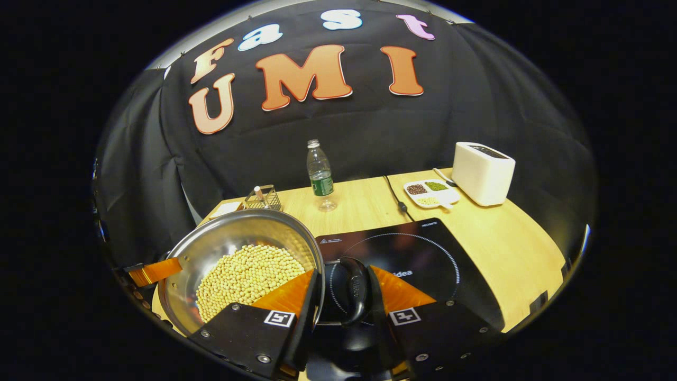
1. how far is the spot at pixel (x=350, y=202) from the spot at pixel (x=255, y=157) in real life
Around 50.5 centimeters.
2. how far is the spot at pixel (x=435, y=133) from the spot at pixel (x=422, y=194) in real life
Around 41.6 centimeters.
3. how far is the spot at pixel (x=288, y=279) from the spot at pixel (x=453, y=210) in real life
Around 44.8 centimeters.
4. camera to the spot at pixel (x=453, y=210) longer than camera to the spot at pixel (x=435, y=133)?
No.
